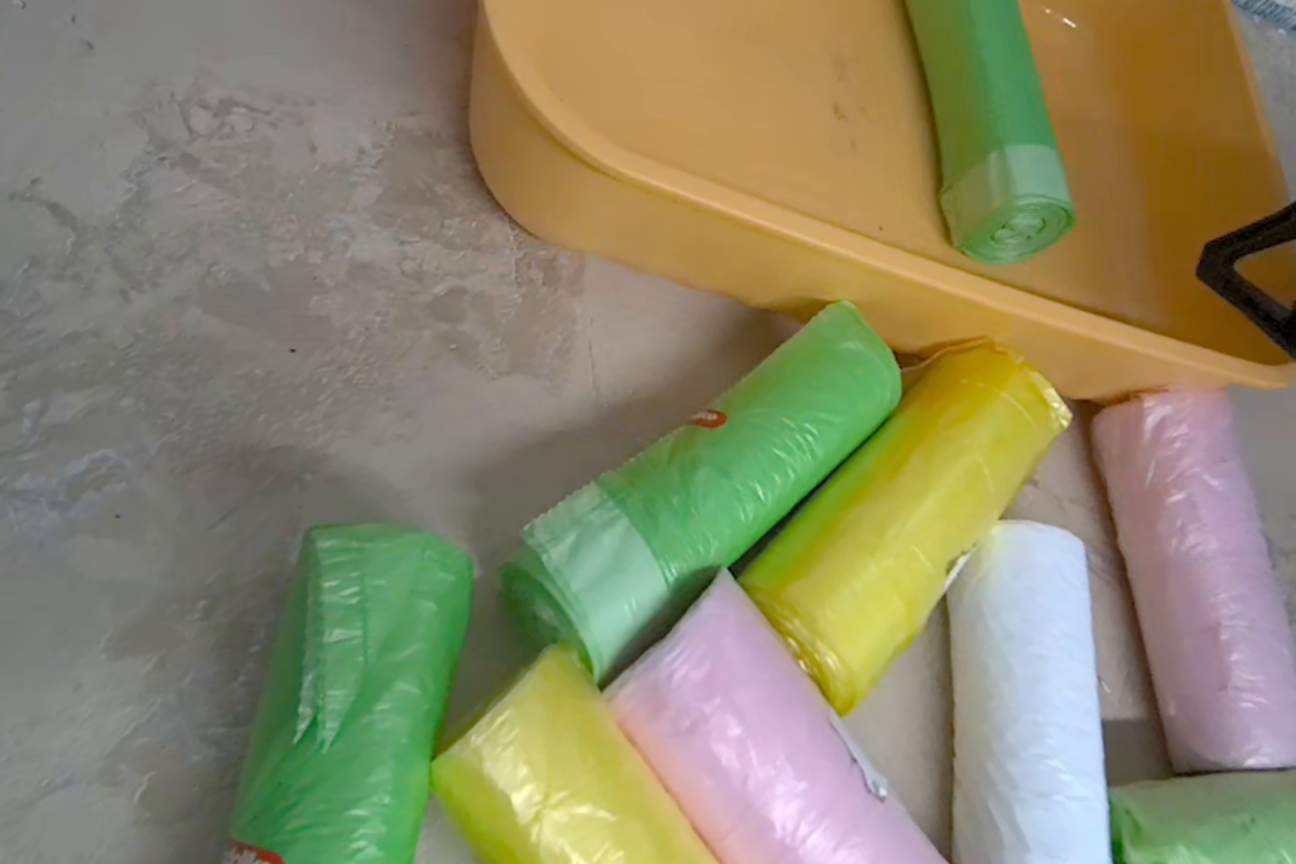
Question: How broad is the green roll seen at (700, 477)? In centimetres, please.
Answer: The green roll seen at (700, 477) is roughly 4 centimetres across.

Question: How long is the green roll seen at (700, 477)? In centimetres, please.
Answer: The length of the green roll seen at (700, 477) is about 14 centimetres.

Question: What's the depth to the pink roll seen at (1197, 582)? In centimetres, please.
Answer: In this image, the depth of the pink roll seen at (1197, 582) is roughly 35 centimetres.

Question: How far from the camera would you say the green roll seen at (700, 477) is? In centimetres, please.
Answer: The distance from the camera to the green roll seen at (700, 477) is 27 centimetres.

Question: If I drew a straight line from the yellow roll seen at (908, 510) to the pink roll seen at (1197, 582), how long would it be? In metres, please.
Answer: The actual distance between the yellow roll seen at (908, 510) and the pink roll seen at (1197, 582) is close to 0.14 metres.

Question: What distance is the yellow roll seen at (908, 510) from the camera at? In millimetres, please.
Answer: Measured from the camera, the yellow roll seen at (908, 510) is 290 millimetres away.

